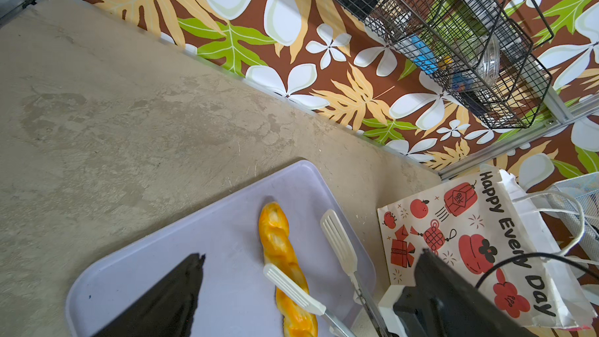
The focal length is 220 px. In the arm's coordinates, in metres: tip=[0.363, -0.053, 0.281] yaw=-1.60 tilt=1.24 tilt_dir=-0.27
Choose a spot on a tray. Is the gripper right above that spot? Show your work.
Tray: at (236, 312)
Where the gripper would land: (188, 312)
Gap right in the image ≈ 0.057 m
Gap up in the image ≈ 0.003 m
Image right, in the arm's axes = (cos(yaw), sin(yaw)) = (cos(-1.60), sin(-1.60)) = (-0.029, -1.000)
Image up, in the arm's axes = (-sin(yaw), cos(yaw)) = (1.000, -0.029)
Move = gap right × image right + gap up × image up = 0.057 × (-0.029, -1.000) + 0.003 × (1.000, -0.029) = (0.001, -0.057) m
Target = tip + move = (0.363, -0.053) + (0.001, -0.057) = (0.364, -0.110) m
Distance to move = √(0.001² + (-0.057)²) = 0.057 m
Lined up (within 0.02 m)? 0.057 ≥ 0.02, so no
